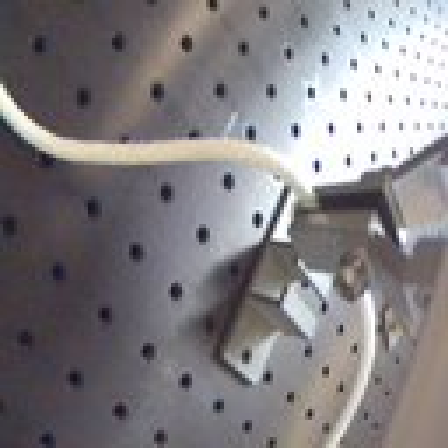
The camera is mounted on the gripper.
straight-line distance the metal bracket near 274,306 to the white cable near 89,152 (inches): 3.9
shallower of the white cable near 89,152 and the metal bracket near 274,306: white cable
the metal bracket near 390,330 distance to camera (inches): 11.4
